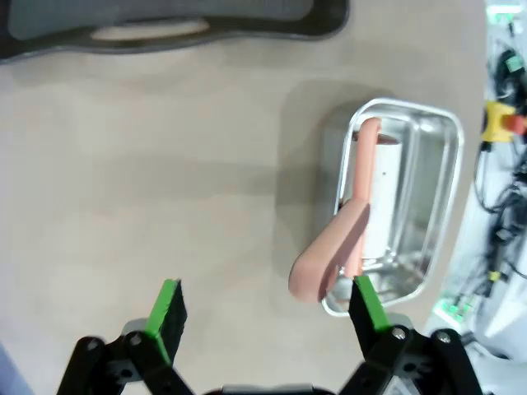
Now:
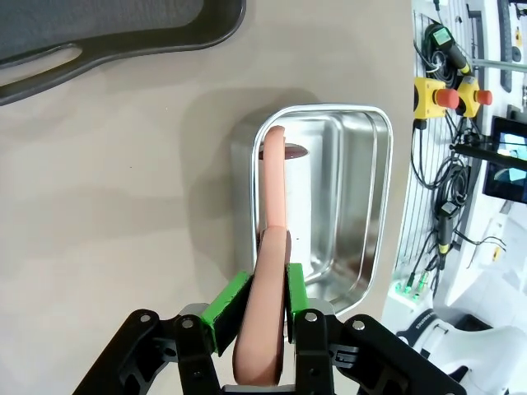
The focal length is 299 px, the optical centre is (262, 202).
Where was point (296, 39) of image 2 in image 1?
[386, 46]
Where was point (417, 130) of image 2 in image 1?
[482, 152]
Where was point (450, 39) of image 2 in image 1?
[521, 67]
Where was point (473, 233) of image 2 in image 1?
[523, 266]
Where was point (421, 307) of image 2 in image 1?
[462, 327]
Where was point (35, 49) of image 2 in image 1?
[163, 16]
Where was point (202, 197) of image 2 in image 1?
[292, 171]
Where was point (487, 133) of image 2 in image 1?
out of view
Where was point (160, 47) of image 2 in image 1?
[278, 33]
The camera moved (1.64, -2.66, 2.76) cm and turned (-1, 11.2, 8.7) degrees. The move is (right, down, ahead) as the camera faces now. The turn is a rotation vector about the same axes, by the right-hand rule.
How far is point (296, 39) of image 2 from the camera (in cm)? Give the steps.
Same point in image 1: (386, 46)
Lens distortion: too large to triangulate
Depth by eye ~ 21.6 cm
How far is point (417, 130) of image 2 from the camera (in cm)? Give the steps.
Same point in image 1: (482, 152)
Lens distortion: too large to triangulate
Depth by eye ~ 56.3 cm
